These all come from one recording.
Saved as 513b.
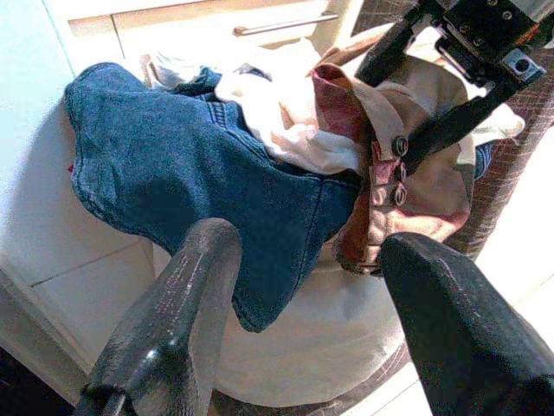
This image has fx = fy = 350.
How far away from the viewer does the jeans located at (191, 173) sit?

226 mm.

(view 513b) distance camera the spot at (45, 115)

It's 279 mm away.

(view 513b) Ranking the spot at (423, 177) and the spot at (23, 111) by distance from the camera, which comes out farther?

The spot at (23, 111) lies farther out.

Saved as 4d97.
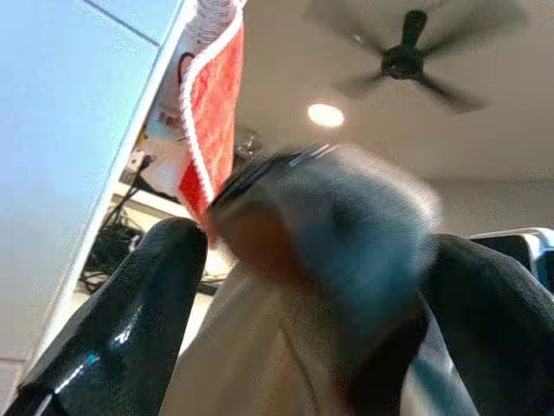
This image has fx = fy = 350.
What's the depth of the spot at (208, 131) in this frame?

It's roughly 397 mm from the lens.

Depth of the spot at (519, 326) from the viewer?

Roughly 63 mm.

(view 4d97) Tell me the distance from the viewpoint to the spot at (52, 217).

The camera is 275 mm from the spot at (52, 217).

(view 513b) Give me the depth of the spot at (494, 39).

The spot at (494, 39) sits about 181 mm away.

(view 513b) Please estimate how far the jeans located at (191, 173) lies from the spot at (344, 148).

Close to 100 mm.

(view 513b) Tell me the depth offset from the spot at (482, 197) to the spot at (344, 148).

I'd say -293 mm.

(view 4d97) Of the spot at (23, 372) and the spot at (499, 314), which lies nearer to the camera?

The spot at (499, 314) is nearer.

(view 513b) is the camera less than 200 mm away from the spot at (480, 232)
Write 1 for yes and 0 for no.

0

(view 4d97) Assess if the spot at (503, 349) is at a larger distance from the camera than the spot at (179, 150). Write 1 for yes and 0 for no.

0

